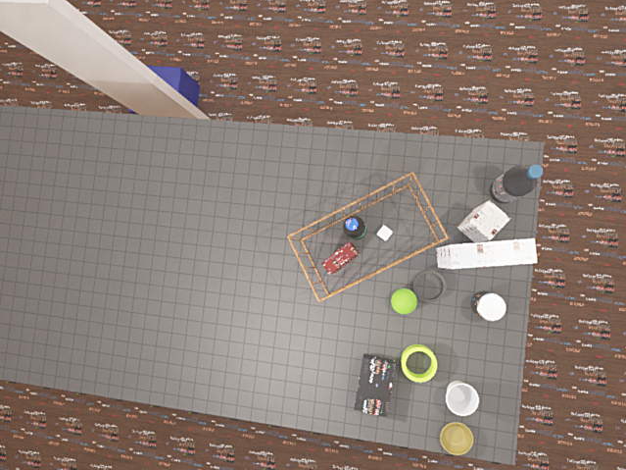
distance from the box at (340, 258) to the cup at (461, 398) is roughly 0.54m
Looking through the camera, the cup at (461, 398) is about 1.36m away.
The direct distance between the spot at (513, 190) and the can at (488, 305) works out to 0.31m.
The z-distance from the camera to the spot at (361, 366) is 1.35m.
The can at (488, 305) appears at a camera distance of 1.26m.
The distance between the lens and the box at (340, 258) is 1.26m.
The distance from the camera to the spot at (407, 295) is 1.34m.
